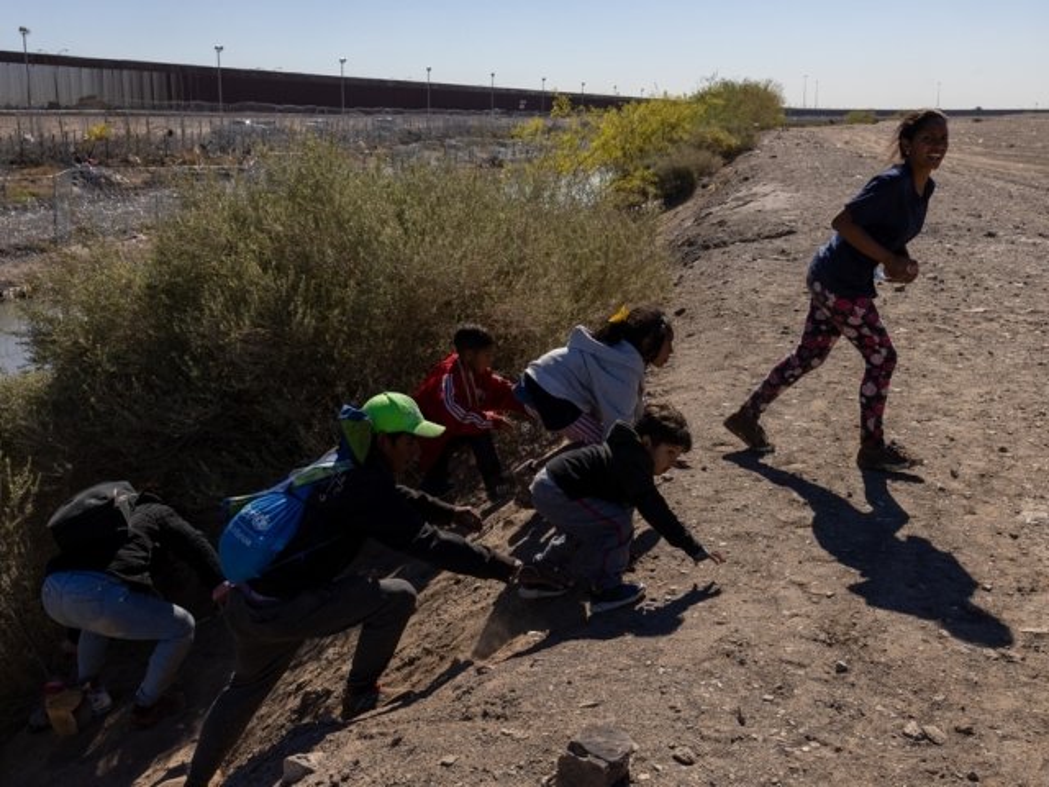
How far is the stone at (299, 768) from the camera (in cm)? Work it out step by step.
Endpoints: (280, 779), (317, 760)
Actual span: about 14.2 cm
Span in the image = sqrt((317 - 280)^2 + (779 - 760)^2) = 42 px
Focal length: about 1160 px
Depth = focal length * actual span / span in the image = 1160 * 14.2 / 42 = 392.2 cm
